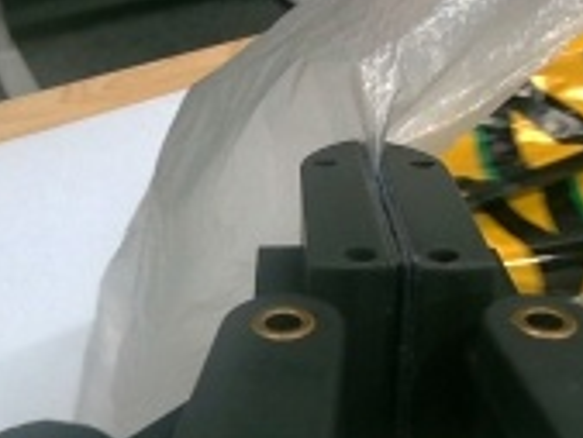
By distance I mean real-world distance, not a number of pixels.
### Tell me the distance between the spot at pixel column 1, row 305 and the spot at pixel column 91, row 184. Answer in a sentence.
The Euclidean distance from the spot at pixel column 1, row 305 to the spot at pixel column 91, row 184 measures 8.8 cm.

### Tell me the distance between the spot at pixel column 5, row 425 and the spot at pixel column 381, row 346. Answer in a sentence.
The Euclidean distance from the spot at pixel column 5, row 425 to the spot at pixel column 381, row 346 measures 24.1 cm.

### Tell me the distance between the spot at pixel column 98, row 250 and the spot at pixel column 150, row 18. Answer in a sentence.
The Euclidean distance from the spot at pixel column 98, row 250 to the spot at pixel column 150, row 18 measures 167.4 cm.

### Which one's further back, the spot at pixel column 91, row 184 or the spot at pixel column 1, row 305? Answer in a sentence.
Of the spot at pixel column 91, row 184 and the spot at pixel column 1, row 305, the more distant from the viewpoint is the spot at pixel column 91, row 184.

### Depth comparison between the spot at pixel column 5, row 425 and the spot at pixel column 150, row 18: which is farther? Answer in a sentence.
Of the spot at pixel column 5, row 425 and the spot at pixel column 150, row 18, the more remote from the camera is the spot at pixel column 150, row 18.

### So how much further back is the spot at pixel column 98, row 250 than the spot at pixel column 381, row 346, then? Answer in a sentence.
The spot at pixel column 98, row 250 is farther from the camera than the spot at pixel column 381, row 346 by 27.2 cm.

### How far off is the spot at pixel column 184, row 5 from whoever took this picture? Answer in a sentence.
The spot at pixel column 184, row 5 is at a depth of 200.1 cm.

